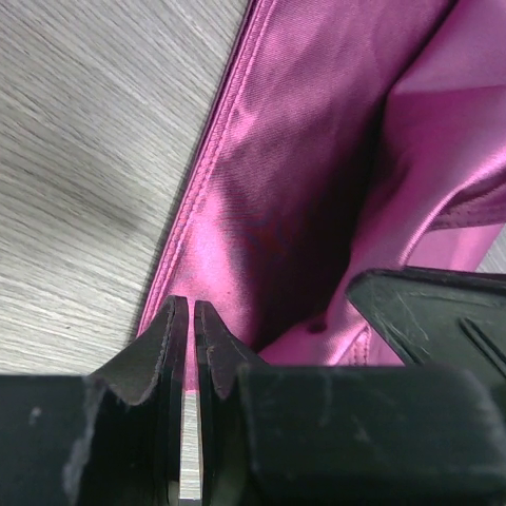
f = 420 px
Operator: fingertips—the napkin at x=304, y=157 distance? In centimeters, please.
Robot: 8.8 cm.
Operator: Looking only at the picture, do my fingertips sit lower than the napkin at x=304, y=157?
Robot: Yes.
